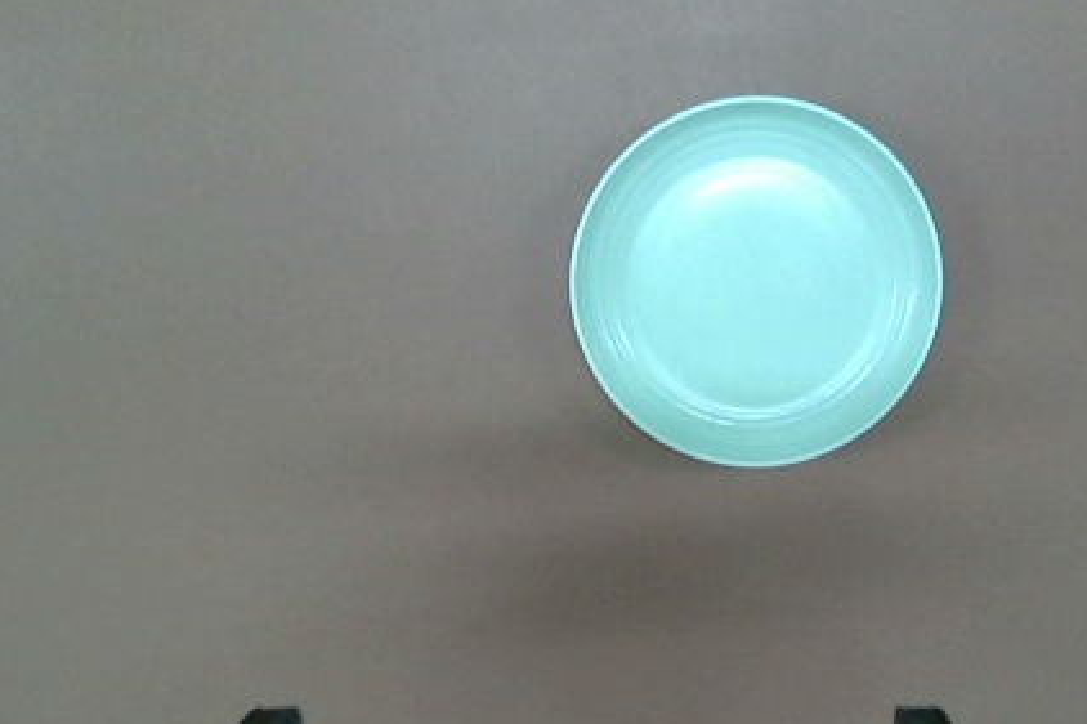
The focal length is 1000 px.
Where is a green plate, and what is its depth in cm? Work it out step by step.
Pixel: (756, 261)
Opposite edges: (756, 96), (756, 465)
Apparent span = 465 − 96 = 369 px
True span ≈ 19.6 cm
Distance = focal length × true span / apparent span = 1000 × 19.6 / 369 = 53.1 cm
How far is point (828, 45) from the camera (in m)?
0.535
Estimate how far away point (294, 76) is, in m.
0.539
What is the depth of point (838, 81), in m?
0.538
